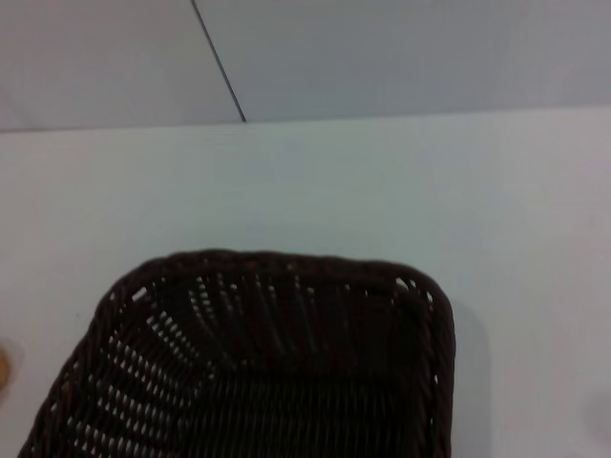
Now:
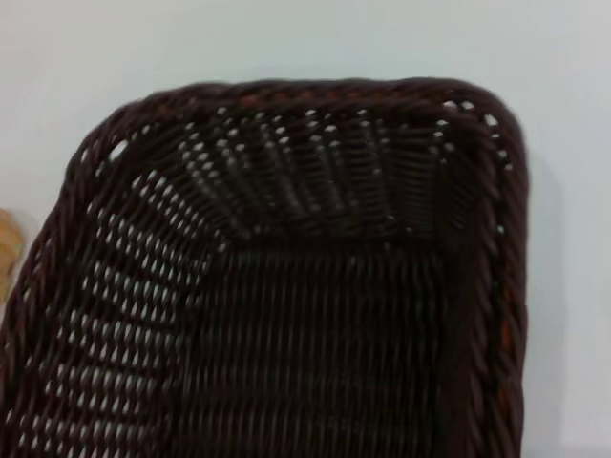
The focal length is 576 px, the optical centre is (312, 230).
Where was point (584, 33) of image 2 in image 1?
[488, 214]
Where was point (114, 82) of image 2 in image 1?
[102, 227]
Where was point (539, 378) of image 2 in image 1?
out of view
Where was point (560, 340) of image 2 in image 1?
out of view
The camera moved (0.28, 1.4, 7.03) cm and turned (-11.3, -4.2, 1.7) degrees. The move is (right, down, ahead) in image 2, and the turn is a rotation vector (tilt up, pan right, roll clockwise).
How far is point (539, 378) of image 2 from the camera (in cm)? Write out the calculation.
Match in image 1: out of view, so can't triangulate
Depth ≈ 26.0 cm
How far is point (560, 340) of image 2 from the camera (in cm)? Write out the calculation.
Match in image 1: out of view, so can't triangulate
Depth ≈ 26.4 cm
